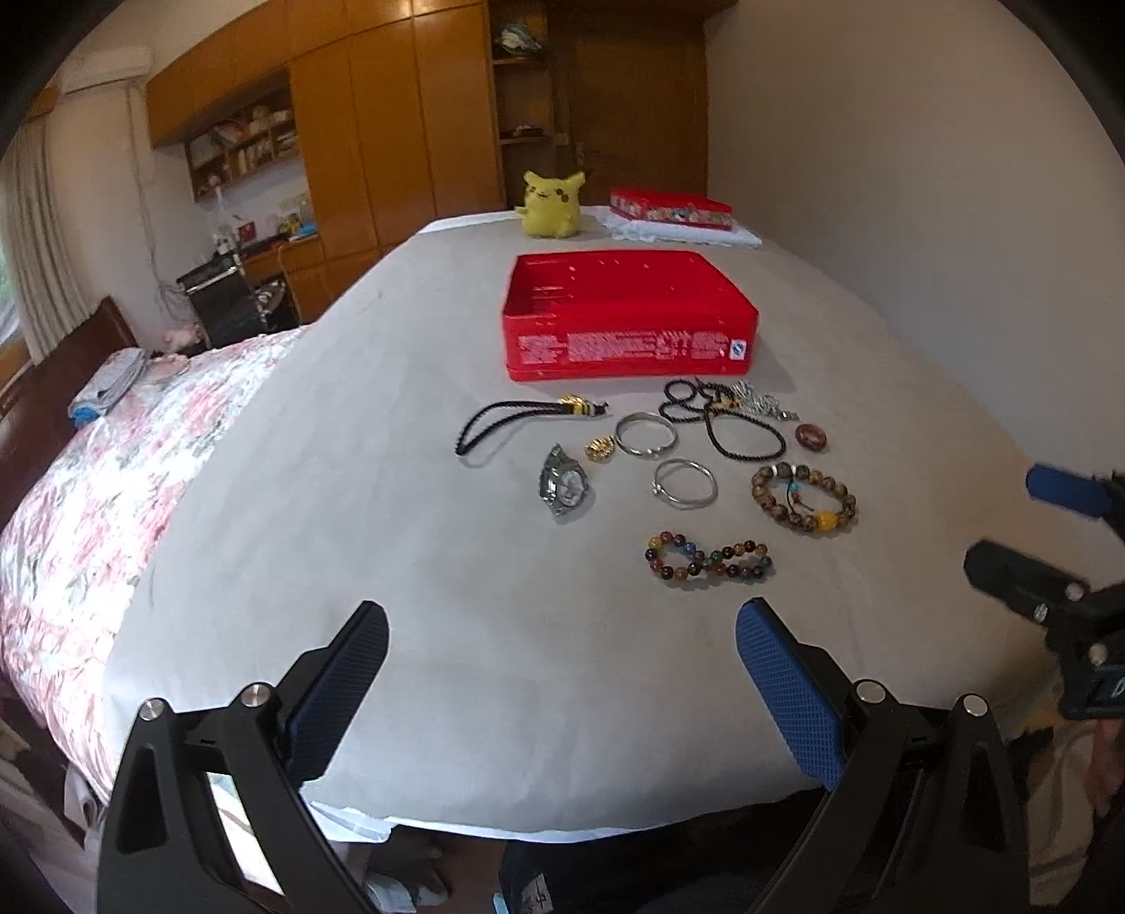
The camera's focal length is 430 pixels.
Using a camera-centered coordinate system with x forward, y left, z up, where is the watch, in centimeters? (29.5, -0.1, -0.4)
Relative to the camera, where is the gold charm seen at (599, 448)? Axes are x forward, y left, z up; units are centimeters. (32.3, -2.7, 2.2)
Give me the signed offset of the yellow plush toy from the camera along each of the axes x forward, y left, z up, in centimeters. (78.3, 3.1, 56.2)
